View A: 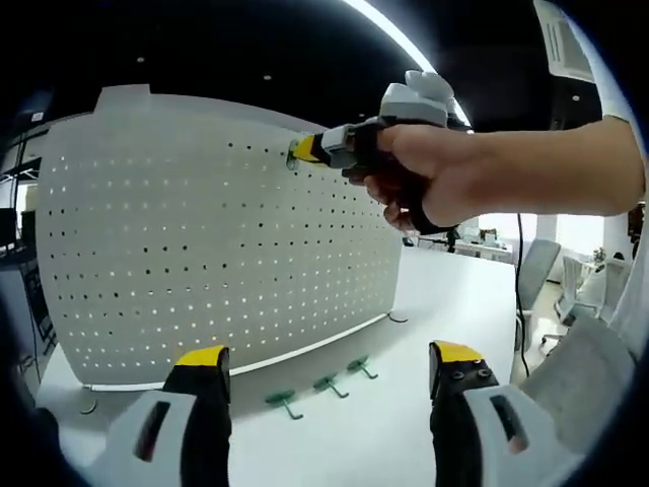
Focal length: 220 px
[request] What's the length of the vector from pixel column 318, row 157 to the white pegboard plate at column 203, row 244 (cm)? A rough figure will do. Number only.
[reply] 17
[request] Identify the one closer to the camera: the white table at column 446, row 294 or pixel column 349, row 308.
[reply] pixel column 349, row 308
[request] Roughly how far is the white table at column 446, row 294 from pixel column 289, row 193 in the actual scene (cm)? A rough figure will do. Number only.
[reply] 69
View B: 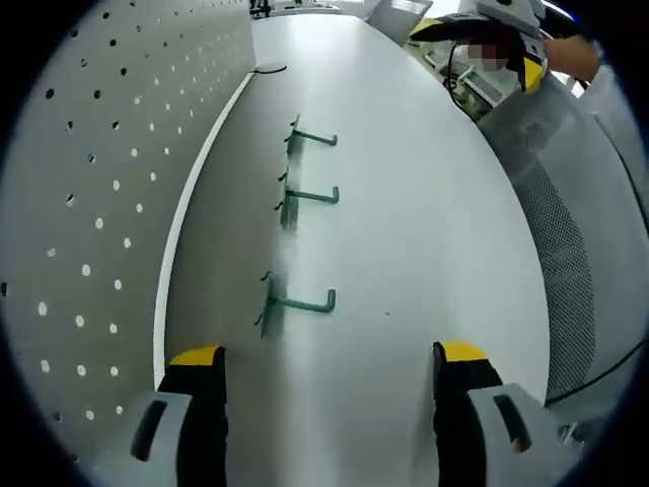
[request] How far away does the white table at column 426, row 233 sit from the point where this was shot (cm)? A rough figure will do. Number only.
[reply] 15
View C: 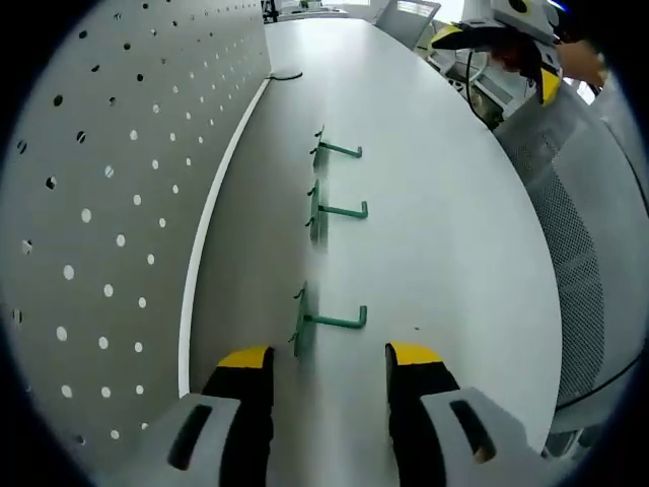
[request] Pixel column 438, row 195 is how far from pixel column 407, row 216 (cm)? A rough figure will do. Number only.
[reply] 4
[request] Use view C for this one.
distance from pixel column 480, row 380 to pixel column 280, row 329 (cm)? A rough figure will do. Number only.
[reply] 15
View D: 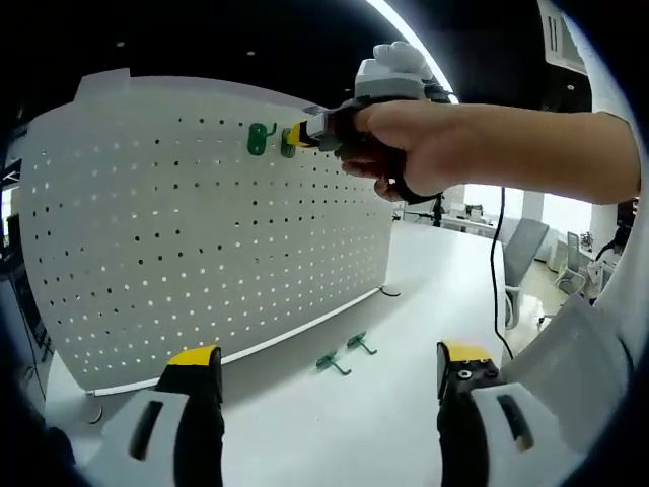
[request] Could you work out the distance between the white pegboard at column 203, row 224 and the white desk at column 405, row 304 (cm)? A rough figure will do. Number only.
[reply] 46
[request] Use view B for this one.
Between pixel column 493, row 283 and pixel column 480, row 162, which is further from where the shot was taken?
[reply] pixel column 480, row 162
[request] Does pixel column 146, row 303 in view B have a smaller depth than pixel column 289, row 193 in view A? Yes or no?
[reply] yes
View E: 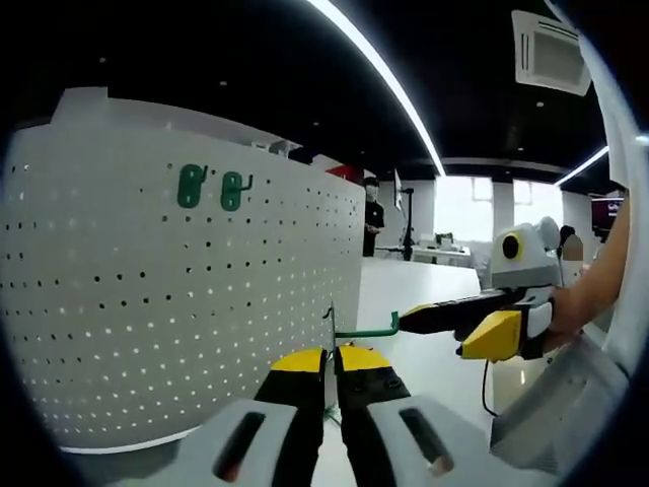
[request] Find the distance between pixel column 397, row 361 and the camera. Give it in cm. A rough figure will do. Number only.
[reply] 41
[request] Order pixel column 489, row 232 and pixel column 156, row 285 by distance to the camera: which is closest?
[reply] pixel column 156, row 285
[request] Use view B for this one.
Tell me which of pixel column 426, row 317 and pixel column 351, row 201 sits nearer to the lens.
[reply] pixel column 426, row 317
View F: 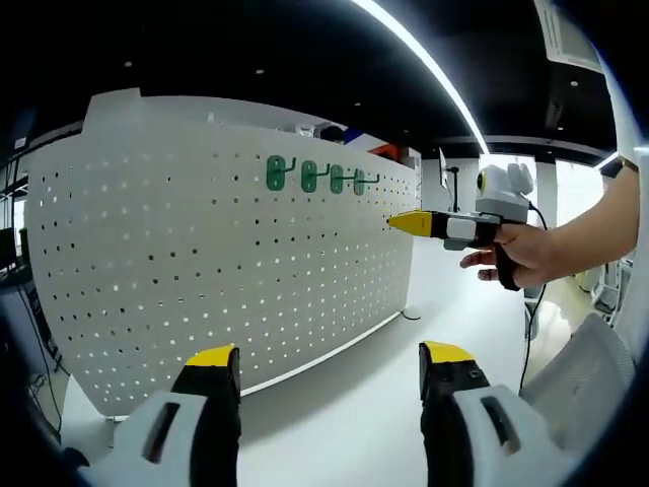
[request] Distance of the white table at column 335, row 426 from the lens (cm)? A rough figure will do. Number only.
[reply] 21
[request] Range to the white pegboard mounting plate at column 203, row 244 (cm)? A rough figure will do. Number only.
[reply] 21
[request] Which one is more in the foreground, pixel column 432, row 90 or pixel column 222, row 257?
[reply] pixel column 222, row 257
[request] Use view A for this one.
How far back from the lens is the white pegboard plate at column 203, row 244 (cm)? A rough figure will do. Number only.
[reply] 23
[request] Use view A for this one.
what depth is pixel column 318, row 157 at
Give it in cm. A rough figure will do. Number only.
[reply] 23
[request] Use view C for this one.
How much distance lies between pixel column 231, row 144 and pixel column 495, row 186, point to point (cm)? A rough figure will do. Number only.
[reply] 29
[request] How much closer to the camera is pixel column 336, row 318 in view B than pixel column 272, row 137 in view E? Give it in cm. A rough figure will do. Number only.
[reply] 301
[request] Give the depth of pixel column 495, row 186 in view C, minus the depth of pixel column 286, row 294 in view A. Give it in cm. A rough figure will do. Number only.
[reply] -15
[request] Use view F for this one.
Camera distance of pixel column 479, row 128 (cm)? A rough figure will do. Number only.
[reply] 275
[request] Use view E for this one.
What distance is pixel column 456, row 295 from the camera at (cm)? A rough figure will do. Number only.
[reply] 86
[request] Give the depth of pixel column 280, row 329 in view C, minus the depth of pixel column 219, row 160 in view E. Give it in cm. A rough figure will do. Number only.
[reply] -7
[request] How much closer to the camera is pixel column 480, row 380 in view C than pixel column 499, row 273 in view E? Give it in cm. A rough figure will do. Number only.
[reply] 7
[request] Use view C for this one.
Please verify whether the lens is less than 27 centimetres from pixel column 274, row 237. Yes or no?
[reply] yes
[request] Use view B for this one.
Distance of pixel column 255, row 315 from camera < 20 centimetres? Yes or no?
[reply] yes
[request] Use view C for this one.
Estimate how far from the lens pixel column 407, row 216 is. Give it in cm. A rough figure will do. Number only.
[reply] 16
